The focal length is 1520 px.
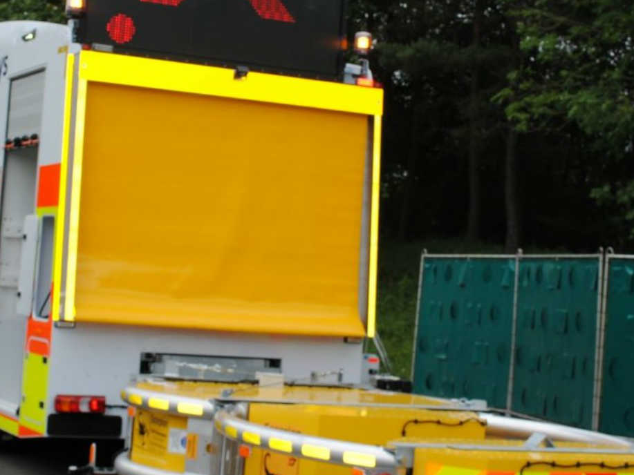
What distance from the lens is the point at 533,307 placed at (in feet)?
58.7

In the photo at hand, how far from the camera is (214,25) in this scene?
10613 mm

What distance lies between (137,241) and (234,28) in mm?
1706

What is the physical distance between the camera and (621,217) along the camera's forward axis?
35814 mm

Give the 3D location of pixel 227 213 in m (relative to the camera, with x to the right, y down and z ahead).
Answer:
(-0.62, -0.16, 10.48)

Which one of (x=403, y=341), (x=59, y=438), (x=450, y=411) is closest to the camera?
(x=450, y=411)

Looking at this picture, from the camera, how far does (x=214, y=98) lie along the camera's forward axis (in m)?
10.5

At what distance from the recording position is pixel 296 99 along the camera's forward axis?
10.7 meters

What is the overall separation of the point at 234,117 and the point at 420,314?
10.6 meters

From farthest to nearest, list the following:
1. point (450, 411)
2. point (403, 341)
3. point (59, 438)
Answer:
point (403, 341)
point (59, 438)
point (450, 411)

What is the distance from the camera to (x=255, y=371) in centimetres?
1037

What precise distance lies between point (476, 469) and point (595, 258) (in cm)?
1136

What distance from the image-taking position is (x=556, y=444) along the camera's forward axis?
6.79 m

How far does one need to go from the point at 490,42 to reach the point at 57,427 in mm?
28458

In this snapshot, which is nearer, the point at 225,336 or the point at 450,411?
the point at 450,411

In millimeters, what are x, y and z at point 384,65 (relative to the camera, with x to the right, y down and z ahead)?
(1606, -4147, 36660)

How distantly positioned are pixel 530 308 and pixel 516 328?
412mm

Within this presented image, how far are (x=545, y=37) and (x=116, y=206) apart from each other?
822 inches

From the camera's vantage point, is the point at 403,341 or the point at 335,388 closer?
the point at 335,388

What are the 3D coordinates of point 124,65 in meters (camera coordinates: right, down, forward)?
(-1.30, -1.17, 10.19)

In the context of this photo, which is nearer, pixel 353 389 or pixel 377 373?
pixel 353 389

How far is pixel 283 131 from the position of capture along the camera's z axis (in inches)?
419

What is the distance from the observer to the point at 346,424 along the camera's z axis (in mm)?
7583
